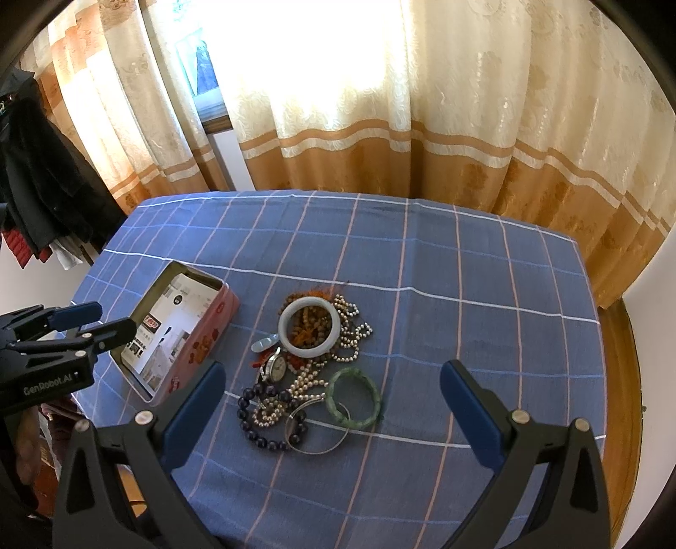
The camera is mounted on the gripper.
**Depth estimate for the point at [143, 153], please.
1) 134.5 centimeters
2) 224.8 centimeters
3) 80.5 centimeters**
3

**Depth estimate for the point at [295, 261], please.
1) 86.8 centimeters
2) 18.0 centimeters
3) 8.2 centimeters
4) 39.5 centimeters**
4

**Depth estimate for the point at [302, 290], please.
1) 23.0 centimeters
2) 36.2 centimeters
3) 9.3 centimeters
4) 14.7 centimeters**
2

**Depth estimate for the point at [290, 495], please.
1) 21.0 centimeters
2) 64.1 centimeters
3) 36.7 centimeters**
1

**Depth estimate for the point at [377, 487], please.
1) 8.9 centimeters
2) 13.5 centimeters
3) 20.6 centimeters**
3

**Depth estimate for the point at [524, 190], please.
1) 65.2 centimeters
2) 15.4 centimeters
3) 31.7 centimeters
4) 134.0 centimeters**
1

